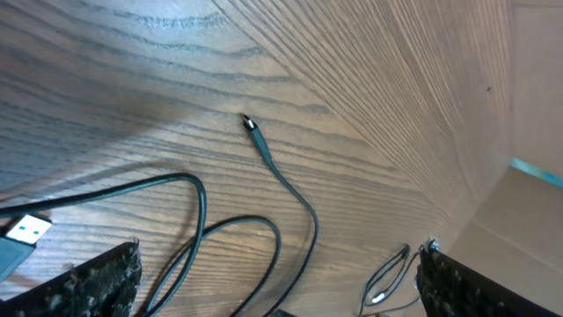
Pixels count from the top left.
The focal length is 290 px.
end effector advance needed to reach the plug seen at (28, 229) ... 3.4 centimetres
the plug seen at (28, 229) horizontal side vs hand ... left
